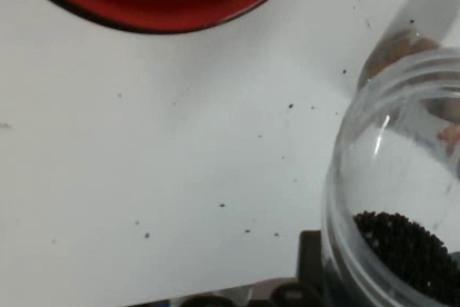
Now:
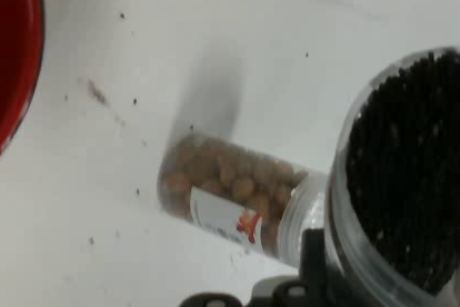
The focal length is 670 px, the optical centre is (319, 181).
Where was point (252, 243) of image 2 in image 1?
[449, 153]
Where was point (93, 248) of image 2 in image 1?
[290, 113]
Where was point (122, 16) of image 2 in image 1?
out of view
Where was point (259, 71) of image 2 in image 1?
out of view
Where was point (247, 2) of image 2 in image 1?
out of view
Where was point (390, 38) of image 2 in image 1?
out of view
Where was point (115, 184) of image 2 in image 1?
[329, 56]
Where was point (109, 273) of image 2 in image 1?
[293, 143]
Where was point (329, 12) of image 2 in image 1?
out of view
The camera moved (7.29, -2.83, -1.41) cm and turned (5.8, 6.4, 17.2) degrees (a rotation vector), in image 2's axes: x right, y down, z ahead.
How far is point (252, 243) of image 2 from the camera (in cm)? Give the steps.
Same point in image 1: (449, 153)
Lens distortion: small
Without the rotation = (449, 153) rotated by (-5.8, -6.4, -17.2) degrees = (370, 194)
Shift in x = 370 − 252 = 118 px
Pixels from centre = 370 − 319 = 51 px
Depth = (focal length × move right − pixels from centre × move ahead) ÷ shift = (670 × 7.29 − 51 × (-1.41)) ÷ 118 = (4884.3 − (-71.91)) ÷ 118 = 4956.21 ÷ 118 = 42.0 cm
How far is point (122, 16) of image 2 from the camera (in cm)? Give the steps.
Same point in image 1: out of view, so can't triangulate
Depth by eye ≈ 39.3 cm
